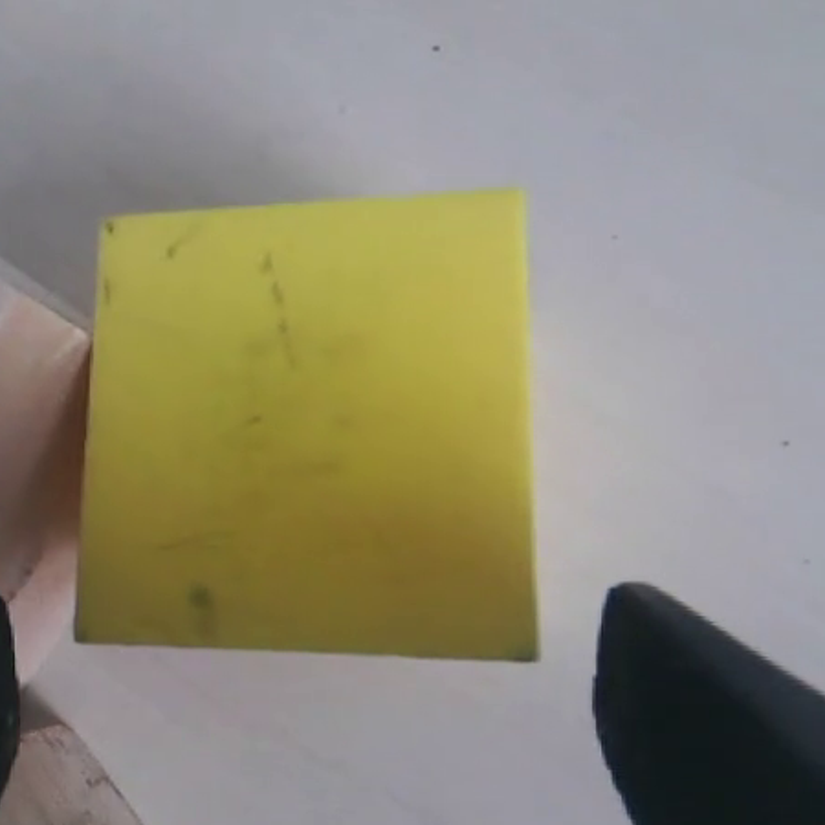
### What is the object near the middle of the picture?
It is a yellow block with a square face and some dark scuff marks.

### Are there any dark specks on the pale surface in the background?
Yes, a few small dark specks are scattered across the pale surface.

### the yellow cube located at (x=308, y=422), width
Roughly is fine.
6 cm

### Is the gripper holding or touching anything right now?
No, the gripper doesn't appear to be holding anything, as there is an open gap beside its dark finger on the right.

